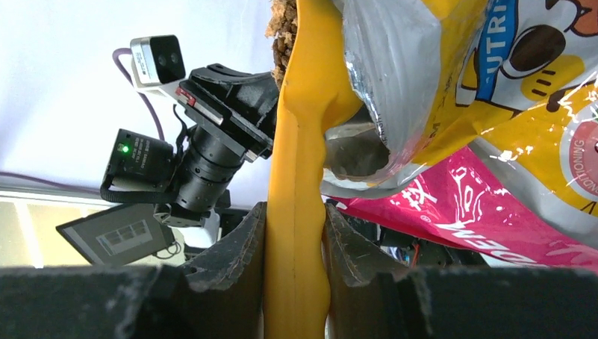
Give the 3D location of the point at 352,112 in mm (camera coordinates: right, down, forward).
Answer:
(26, -27, 154)

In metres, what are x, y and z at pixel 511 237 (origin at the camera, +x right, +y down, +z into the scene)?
(0.130, 0.041, 0.195)

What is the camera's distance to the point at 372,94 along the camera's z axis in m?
0.112

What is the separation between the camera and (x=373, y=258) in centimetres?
8.2

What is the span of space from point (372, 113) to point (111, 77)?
0.691m

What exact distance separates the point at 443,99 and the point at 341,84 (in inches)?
1.76

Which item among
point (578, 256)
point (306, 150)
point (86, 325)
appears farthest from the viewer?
point (578, 256)

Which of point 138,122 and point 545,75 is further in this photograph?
point 138,122

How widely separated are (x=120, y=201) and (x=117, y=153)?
46 mm

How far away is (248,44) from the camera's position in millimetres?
647

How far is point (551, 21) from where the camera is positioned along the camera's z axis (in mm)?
142

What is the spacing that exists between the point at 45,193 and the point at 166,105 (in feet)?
1.248

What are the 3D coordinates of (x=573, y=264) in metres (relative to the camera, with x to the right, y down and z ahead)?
(0.166, 0.058, 0.193)

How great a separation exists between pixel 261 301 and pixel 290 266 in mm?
14

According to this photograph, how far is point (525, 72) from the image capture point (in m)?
0.150

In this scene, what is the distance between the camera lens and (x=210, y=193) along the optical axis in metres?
0.341

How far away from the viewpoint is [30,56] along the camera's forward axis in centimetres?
60.5

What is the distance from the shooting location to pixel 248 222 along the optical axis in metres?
0.112

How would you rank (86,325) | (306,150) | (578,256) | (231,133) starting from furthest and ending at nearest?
(231,133) > (578,256) > (306,150) > (86,325)

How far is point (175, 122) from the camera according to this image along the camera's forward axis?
0.703 meters

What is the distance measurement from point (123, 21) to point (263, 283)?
661 mm

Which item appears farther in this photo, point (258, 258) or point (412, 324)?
point (258, 258)

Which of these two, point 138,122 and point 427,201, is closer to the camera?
point 427,201
